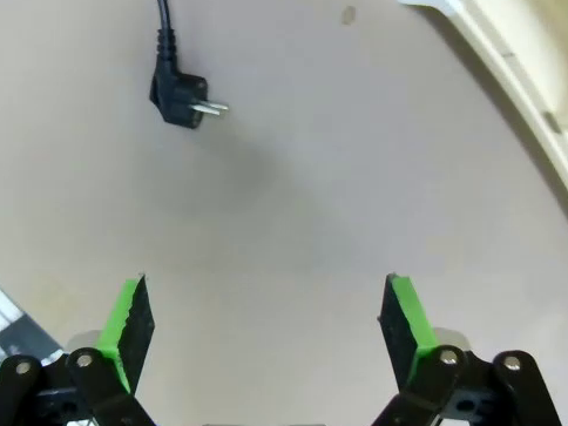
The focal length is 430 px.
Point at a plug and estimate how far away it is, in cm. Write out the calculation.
Position in the image: (181, 101)
Opposite edges: (150, 100), (188, 74)
Span in the image = √((188 − 150)² + (100 − 74)²) = 46 px
Real span ≈ 3.2 cm
Distance from the camera = focal length × real span / span in the image = 430 × 3.2 / 46 = 29.9 cm
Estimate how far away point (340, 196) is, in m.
0.32
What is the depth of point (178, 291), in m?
0.32
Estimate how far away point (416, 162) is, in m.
0.32
